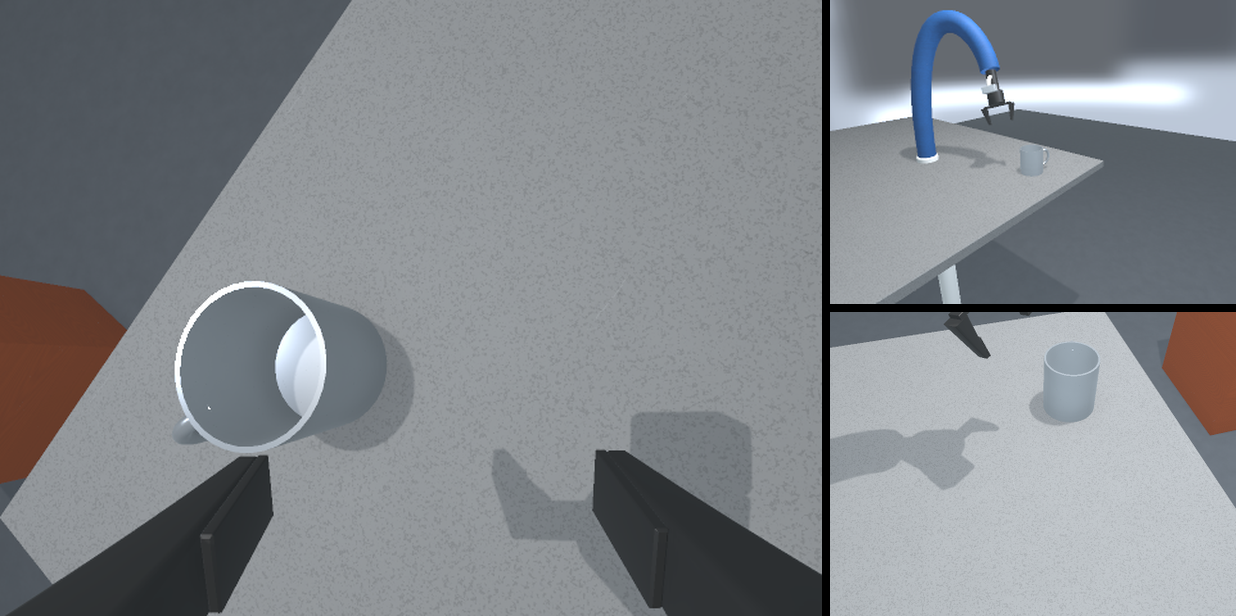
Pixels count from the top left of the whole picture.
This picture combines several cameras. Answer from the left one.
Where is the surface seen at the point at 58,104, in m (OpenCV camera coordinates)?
(-1.341, -0.774, 1.746)

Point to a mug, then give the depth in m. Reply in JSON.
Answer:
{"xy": [274, 368], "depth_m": 0.323}

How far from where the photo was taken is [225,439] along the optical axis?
23.0 centimetres

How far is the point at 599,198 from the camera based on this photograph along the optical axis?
11.25 inches

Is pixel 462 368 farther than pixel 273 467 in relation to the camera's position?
No

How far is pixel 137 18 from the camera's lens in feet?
5.572

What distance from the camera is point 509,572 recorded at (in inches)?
10.70

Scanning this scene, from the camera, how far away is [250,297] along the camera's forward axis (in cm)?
25.5

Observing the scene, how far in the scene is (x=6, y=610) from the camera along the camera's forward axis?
1513 millimetres

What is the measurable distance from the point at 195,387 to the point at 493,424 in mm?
176

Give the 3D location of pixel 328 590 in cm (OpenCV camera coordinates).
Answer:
(-5.5, 18.8, 29.9)

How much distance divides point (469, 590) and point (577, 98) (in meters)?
0.325

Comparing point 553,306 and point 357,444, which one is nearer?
point 553,306

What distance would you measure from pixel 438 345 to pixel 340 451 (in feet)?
0.327

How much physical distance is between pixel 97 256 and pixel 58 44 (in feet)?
2.978

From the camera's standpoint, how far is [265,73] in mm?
1521

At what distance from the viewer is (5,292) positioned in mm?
1287
